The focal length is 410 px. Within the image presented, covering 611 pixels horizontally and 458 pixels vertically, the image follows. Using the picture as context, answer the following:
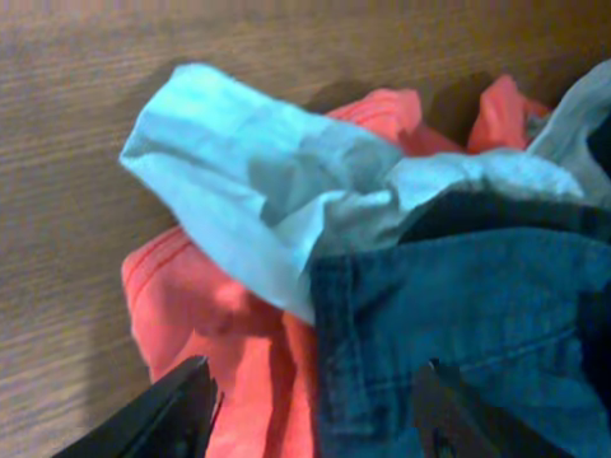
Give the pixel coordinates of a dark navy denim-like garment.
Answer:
(495, 317)

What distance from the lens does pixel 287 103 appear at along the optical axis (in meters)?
0.182

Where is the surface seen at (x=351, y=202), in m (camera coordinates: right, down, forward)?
(0.017, -0.009, 0.148)

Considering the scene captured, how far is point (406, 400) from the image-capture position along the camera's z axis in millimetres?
123

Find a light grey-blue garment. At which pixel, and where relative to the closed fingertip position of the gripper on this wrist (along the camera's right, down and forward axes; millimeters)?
(253,178), offset (-22, -54, 67)

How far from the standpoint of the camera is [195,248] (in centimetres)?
14.8

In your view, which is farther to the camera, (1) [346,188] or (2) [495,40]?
(2) [495,40]

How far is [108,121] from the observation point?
17.4 cm

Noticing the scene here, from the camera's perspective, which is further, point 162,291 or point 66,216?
point 66,216

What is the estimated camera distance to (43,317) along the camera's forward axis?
0.153m

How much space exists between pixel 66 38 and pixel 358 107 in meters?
0.129

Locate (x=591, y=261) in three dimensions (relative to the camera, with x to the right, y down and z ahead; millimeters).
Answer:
(107, 12, 151)

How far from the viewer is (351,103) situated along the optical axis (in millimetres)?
186

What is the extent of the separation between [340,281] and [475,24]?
19.3 cm

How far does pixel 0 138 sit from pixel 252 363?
13.2 cm

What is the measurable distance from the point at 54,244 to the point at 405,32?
0.652ft

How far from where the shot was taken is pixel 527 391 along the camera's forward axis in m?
0.133

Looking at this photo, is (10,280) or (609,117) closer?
(10,280)

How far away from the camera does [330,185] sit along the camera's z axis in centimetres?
16.3
